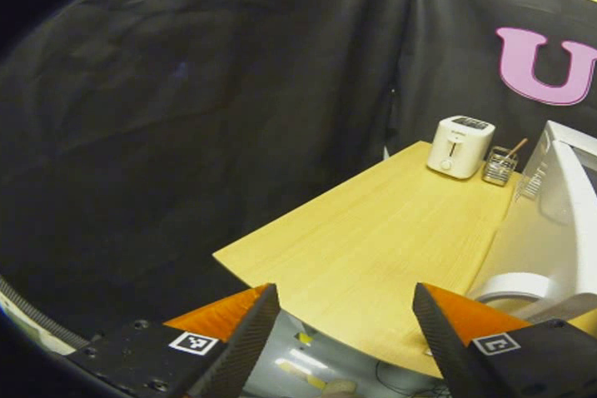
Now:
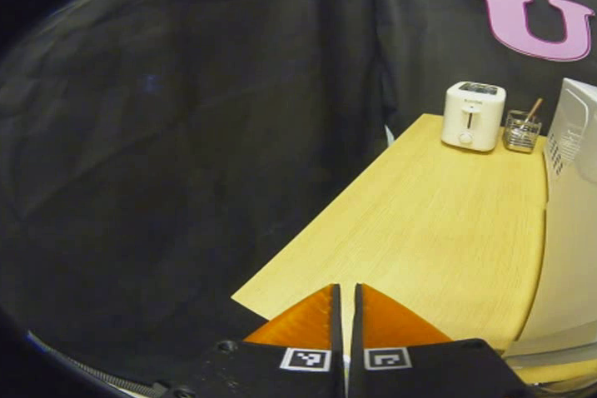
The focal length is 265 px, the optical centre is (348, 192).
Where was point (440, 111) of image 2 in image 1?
[431, 139]
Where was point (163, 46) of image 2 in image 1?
[219, 42]
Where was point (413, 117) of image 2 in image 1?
[410, 142]
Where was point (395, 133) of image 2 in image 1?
[390, 153]
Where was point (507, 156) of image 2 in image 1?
[480, 185]
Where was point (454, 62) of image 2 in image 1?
[458, 96]
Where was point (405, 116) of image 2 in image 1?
[403, 140]
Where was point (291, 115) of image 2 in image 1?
[305, 120]
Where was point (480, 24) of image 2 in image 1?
[491, 63]
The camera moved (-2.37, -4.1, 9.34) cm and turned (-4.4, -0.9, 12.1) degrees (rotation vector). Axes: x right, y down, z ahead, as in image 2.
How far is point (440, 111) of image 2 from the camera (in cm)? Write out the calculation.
Match in image 1: (431, 139)
Lens distortion: too large to triangulate
Estimated depth ~ 72.1 cm
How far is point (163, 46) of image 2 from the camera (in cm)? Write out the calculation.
Match in image 1: (219, 42)
Lens distortion: too large to triangulate
Estimated depth ~ 25.5 cm
